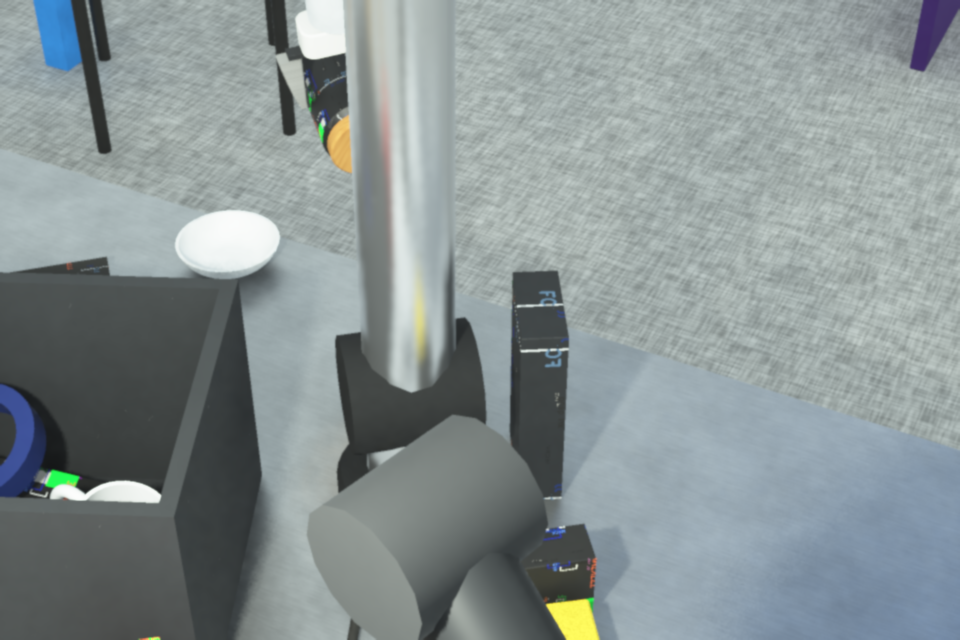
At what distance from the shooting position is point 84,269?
158.1cm

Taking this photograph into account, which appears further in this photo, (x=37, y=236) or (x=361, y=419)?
(x=37, y=236)

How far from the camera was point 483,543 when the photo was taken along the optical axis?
69.3cm

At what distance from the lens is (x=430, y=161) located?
110.5cm

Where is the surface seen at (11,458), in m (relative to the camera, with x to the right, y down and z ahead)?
(-0.371, 0.110, 1.245)

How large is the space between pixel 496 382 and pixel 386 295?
330 mm

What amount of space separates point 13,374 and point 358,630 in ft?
1.187

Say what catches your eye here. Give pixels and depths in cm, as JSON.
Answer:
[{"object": "bowl", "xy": [227, 244], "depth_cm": 165.4}]

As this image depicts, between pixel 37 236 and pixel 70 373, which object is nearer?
pixel 70 373

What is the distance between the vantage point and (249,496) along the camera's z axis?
1.337 m

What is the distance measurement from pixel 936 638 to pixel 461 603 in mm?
690

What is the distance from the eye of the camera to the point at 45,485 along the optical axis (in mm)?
1301

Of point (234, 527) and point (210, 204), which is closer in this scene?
point (234, 527)

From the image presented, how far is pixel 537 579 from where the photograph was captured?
123.1cm

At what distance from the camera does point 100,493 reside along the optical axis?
1.212 metres

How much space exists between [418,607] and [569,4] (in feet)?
10.432

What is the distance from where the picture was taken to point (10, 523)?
42.04 inches

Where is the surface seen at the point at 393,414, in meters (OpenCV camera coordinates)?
(-0.069, 0.075, 1.249)
